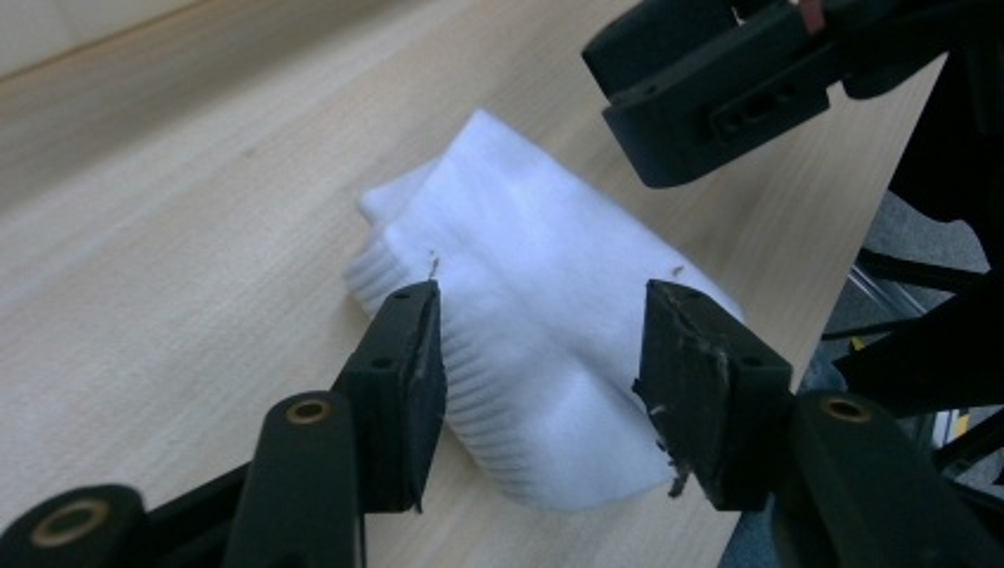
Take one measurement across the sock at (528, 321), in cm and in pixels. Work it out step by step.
True size ~ 6.8 cm
Edges: (450, 422), (619, 206)
Size in pixels = sqrt((619 - 450)**2 + (422 - 206)**2) = 274 px
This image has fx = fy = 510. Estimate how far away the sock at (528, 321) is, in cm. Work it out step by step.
Depth = focal length * true size / size in pixels = 510 * 6.8 / 274 = 12.7 cm
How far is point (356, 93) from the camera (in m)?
0.167
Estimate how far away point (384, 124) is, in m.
0.167
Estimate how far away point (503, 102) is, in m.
0.187
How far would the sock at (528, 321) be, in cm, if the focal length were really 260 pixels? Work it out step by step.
Depth = focal length * true size / size in pixels = 260 * 6.8 / 274 = 6.5 cm
